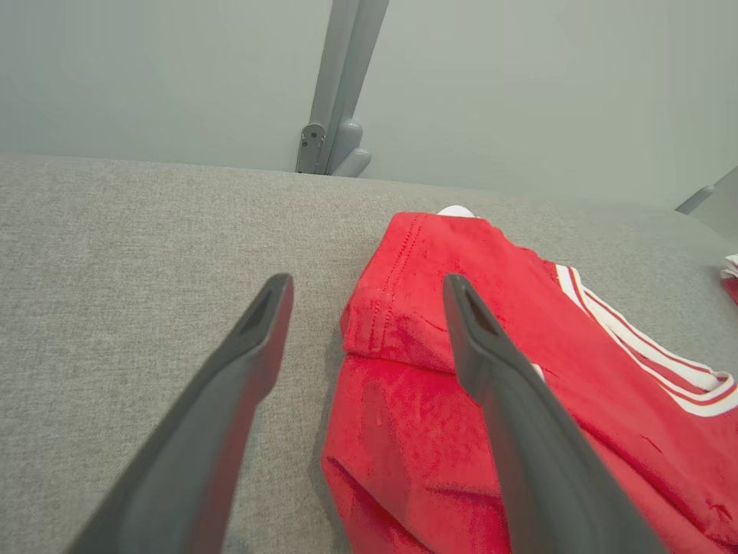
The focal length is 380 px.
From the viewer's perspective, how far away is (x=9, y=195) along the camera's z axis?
19.1cm

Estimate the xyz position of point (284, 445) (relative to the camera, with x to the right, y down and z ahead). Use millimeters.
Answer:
(-37, 74, 164)

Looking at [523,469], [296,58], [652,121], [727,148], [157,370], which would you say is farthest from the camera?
[727,148]

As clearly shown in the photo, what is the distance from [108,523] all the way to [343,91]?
0.53 metres

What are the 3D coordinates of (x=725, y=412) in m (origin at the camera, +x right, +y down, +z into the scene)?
(0.234, 0.089, 0.247)

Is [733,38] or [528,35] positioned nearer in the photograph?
[528,35]

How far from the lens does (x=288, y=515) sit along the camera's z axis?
15.1 centimetres

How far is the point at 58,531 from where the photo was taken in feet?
0.41

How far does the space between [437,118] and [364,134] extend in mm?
115

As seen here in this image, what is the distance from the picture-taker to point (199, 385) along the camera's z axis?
0.238 ft

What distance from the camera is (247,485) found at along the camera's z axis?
15.2 cm

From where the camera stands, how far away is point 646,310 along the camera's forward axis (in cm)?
29.4

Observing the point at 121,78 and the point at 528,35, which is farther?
the point at 528,35

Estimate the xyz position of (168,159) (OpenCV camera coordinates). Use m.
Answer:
(-0.276, -0.162, 0.502)

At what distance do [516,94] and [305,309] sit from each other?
1.763 feet

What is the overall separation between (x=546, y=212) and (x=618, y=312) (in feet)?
0.38

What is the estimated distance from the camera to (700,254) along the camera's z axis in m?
0.40

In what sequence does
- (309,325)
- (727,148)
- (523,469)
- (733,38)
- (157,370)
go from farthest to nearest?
1. (727,148)
2. (733,38)
3. (309,325)
4. (157,370)
5. (523,469)

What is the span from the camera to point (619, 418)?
165 mm

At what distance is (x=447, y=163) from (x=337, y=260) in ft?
1.58

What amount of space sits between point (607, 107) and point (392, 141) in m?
0.38

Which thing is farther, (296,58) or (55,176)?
(296,58)

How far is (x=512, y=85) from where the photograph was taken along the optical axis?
554 mm
